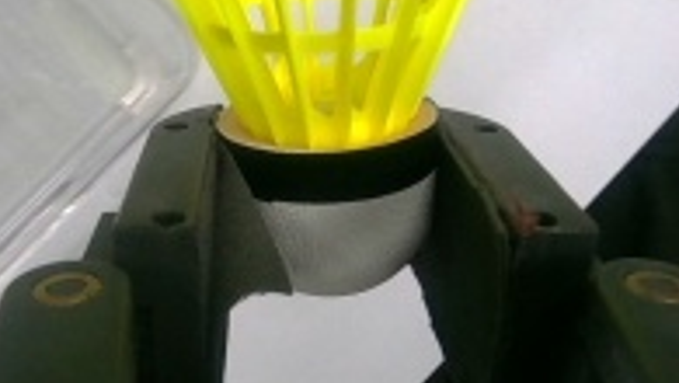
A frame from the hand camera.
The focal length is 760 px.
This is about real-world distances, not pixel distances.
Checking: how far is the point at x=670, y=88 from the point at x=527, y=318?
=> about 8.2 in
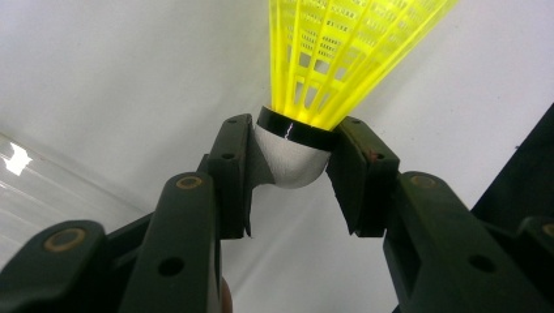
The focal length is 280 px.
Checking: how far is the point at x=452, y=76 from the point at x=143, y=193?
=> about 6.2 in
